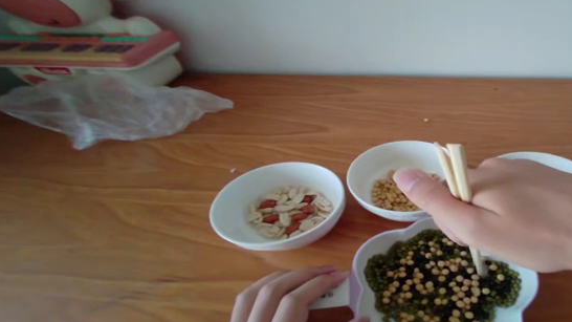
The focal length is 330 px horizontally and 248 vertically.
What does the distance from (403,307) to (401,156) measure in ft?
0.587

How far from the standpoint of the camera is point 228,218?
1.107 feet

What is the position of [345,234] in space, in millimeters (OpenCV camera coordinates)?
(59, 99, 330)

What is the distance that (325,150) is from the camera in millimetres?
437

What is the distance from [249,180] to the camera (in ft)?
1.156

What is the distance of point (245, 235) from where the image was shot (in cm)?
33.8

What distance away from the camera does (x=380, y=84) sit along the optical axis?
0.536 m

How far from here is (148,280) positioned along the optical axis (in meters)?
0.364

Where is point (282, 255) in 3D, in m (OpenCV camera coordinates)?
(-0.002, 0.121, 0.335)

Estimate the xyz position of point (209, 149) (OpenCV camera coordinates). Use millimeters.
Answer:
(-92, -21, 501)

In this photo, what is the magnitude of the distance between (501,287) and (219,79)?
617 millimetres

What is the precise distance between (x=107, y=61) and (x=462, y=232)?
582 millimetres

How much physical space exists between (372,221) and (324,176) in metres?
0.086

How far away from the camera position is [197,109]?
1.809 feet

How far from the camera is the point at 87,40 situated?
24.92 inches

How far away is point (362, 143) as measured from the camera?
1.404ft
